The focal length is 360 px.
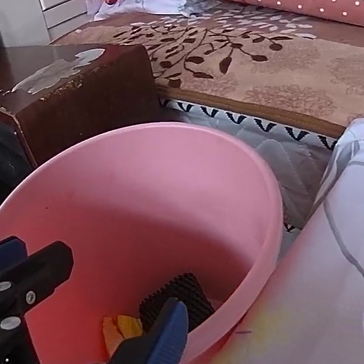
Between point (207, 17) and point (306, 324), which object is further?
point (207, 17)

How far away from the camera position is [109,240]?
35.1cm

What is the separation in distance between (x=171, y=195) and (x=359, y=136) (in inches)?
7.03

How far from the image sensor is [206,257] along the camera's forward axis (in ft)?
1.181

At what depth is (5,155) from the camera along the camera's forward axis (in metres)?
0.449

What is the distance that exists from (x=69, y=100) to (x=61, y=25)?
0.626 m

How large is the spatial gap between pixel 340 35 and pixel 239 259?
35.3 centimetres

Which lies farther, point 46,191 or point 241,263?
point 241,263

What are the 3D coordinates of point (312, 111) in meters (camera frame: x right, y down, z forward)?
(0.129, -0.073, 0.343)

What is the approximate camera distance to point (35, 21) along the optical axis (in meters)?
0.794

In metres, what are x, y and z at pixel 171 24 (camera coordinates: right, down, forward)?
(-0.034, -0.295, 0.637)

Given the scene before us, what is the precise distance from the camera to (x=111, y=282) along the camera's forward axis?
14.38 inches

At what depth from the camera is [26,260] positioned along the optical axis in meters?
0.138

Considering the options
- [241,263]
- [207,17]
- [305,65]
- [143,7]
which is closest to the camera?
[241,263]

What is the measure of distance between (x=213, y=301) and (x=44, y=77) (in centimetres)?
32.2

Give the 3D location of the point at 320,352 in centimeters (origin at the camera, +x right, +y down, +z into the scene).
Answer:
(6.7, 8.8, 15.9)

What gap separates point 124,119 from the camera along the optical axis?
0.420 meters

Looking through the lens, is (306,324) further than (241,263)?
No

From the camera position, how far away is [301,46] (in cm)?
44.1

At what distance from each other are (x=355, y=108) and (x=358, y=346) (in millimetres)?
252

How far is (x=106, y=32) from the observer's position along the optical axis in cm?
70.1

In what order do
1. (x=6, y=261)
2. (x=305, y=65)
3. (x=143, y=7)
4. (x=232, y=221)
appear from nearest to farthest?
1. (x=6, y=261)
2. (x=232, y=221)
3. (x=305, y=65)
4. (x=143, y=7)

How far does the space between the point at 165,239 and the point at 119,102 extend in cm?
16.4
